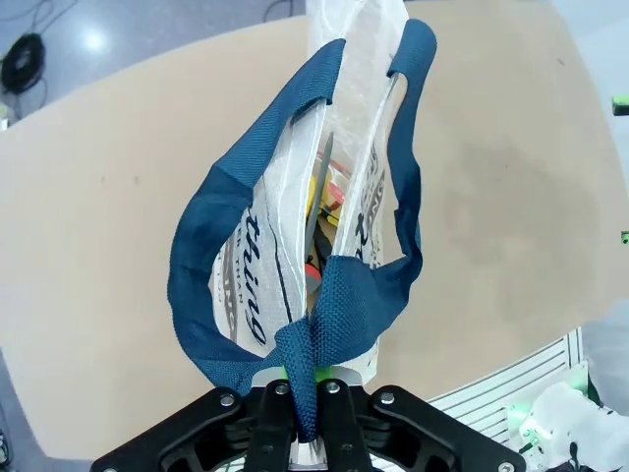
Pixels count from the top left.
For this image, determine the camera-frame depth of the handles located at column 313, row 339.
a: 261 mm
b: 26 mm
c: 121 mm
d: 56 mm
c
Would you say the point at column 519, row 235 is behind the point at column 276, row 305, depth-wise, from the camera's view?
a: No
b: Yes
b
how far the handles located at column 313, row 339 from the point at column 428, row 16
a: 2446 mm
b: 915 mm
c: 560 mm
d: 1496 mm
c
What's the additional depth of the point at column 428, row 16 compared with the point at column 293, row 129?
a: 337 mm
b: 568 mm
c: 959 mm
a
